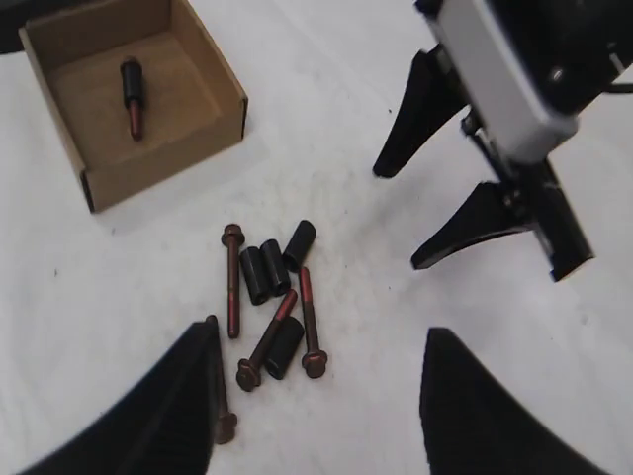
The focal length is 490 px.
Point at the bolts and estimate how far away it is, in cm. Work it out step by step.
Position in the image: (232, 282)
Edge pixels: (233, 224), (233, 338)
Size in pixels = 338 − 224 = 114 px
Actual size ≈ 8.0 cm
Distance from the camera = focal length × actual size / size in pixels = 490 × 8.0 / 114 = 34.4 cm
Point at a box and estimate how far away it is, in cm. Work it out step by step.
Position in the image: (169, 148)
Edge pixels: (54, 120), (221, 52)
Size in pixels = √((221 − 54)² + (120 − 52)²) = 180 px
Actual size ≈ 12.5 cm
Distance from the camera = focal length × actual size / size in pixels = 490 × 12.5 / 180 = 34.0 cm
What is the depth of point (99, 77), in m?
0.395
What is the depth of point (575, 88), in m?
0.178
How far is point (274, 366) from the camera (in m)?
0.300
